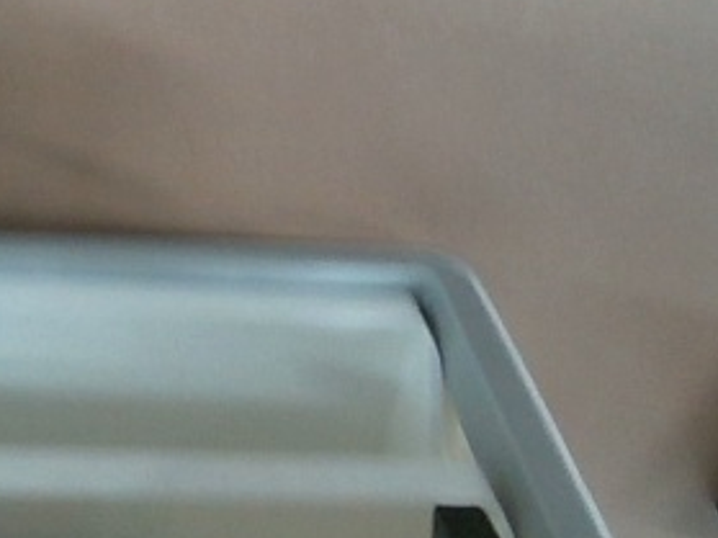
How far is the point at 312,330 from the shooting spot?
283 mm

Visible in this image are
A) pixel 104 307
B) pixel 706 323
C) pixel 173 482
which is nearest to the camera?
pixel 173 482

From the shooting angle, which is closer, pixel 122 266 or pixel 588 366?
pixel 122 266

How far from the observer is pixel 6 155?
26.6cm

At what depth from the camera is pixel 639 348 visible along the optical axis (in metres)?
0.34

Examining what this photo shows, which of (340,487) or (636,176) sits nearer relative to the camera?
(340,487)

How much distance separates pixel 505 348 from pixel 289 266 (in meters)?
0.06

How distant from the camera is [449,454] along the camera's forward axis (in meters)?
0.27

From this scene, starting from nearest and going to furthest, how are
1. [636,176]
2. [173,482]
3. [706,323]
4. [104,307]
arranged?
1. [173,482]
2. [104,307]
3. [636,176]
4. [706,323]

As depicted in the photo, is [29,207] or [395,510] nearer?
[395,510]

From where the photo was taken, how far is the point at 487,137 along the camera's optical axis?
28.8 centimetres

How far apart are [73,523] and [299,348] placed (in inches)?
3.46

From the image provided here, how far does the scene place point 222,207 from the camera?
11.29 inches

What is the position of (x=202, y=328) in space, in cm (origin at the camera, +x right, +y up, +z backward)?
(-4.4, -1.6, -27.7)

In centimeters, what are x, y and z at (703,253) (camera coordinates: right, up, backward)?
(10.3, 0.6, -32.3)

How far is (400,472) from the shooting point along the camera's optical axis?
23.5cm

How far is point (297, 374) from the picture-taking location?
29.1cm

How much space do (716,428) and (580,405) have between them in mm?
50

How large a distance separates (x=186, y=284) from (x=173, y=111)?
4.8cm

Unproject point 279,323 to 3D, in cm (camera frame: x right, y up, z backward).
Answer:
(-2.3, -1.5, -28.0)

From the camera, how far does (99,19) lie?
0.25 meters

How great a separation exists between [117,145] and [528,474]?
0.14 meters

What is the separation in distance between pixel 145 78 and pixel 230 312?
6.9 centimetres
